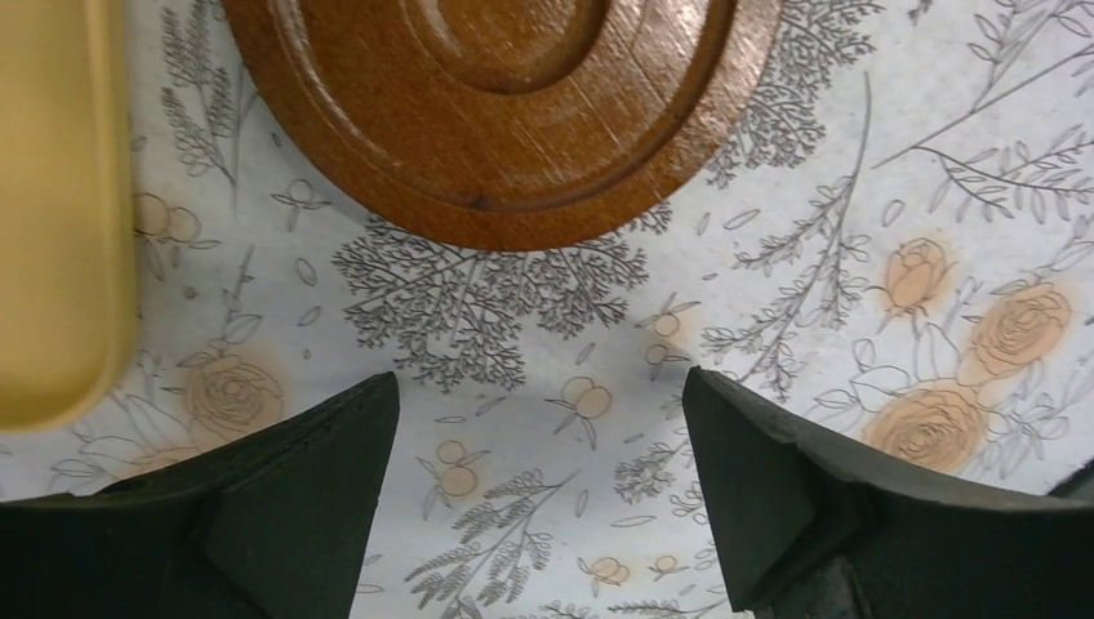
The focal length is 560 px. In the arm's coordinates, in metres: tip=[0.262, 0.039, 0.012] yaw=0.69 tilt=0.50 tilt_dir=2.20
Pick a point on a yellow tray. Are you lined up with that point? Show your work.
Yellow tray: at (66, 206)
Where the gripper would land: (541, 377)
Offset right in the picture ≈ -0.109 m
Offset up in the picture ≈ 0.049 m
Picture right, in the arm's axes = (cos(yaw), sin(yaw)) = (cos(0.69), sin(0.69)) = (0.771, 0.637)
Picture up, in the arm's axes = (-sin(yaw), cos(yaw)) = (-0.637, 0.771)
Move = offset right × picture right + offset up × picture up = -0.109 × (0.771, 0.637) + 0.049 × (-0.637, 0.771) = (-0.115, -0.032) m
Target = tip + move = (0.262, 0.039) + (-0.115, -0.032) = (0.147, 0.007) m
Length of the move = √((-0.115)² + (-0.032)²) = 0.119 m
Lined up (within 0.02 m)? 0.119 ≥ 0.02, so no
